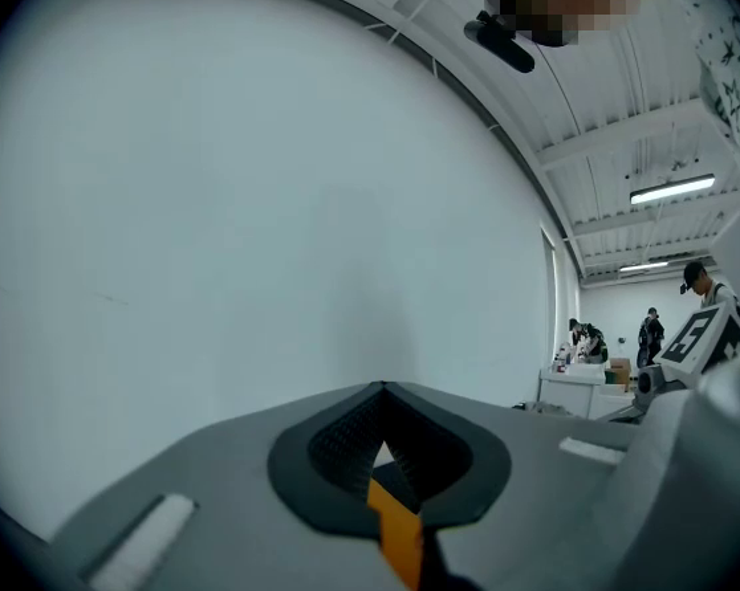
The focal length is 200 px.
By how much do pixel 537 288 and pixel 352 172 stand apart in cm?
159.5

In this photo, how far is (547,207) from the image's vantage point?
77.31 inches

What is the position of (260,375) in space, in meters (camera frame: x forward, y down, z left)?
(0.368, 0.164, 0.223)

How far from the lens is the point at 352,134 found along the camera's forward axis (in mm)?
516

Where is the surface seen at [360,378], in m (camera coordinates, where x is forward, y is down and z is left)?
(0.479, 0.207, 0.026)

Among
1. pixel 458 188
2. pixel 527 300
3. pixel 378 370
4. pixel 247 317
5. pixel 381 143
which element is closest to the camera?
pixel 247 317

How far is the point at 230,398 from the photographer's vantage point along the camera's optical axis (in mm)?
331

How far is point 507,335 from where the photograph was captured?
907 mm

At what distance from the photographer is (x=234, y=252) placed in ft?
1.18

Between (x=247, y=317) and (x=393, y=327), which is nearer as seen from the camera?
(x=247, y=317)

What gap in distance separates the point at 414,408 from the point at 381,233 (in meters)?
0.52

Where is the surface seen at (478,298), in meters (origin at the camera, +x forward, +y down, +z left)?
(0.774, 0.017, -0.456)

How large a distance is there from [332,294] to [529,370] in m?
1.42

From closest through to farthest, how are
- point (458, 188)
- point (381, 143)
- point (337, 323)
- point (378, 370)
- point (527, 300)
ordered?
point (337, 323), point (378, 370), point (381, 143), point (458, 188), point (527, 300)

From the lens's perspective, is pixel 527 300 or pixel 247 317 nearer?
pixel 247 317

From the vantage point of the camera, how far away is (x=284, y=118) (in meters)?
0.41

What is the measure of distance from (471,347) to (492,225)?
668mm

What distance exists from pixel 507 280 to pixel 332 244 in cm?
96.9

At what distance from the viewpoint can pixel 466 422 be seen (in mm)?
64

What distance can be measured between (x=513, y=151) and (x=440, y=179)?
60.79 inches

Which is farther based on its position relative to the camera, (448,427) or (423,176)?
(423,176)

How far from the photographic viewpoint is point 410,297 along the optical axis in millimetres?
582

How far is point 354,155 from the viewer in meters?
0.52
